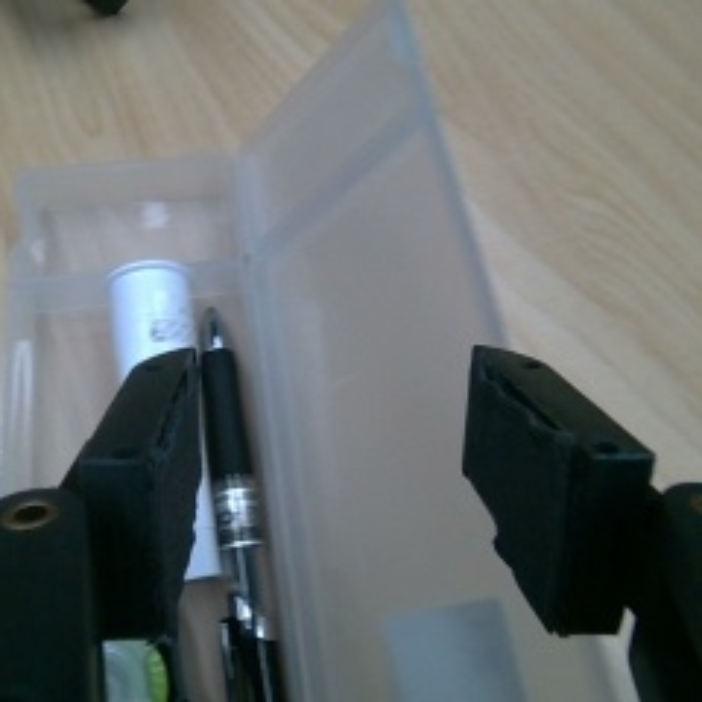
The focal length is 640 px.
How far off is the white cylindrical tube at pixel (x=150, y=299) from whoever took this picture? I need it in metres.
0.184
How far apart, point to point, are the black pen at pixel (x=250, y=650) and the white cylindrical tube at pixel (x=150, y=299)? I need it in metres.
0.098
